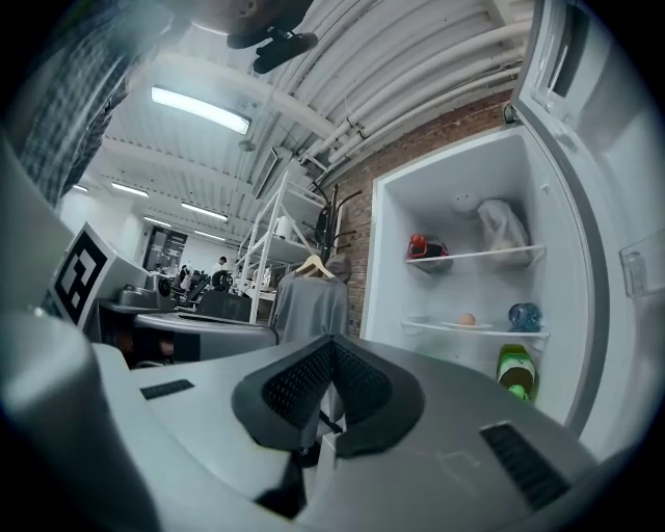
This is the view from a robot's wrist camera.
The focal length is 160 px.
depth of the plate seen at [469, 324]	33.1 cm
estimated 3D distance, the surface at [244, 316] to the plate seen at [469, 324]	117.0 cm
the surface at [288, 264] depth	212.5 cm
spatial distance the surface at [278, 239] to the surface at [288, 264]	101.3 cm
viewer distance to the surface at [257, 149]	186.6 cm
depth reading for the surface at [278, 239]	115.5 cm
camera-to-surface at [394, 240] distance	47.1 cm
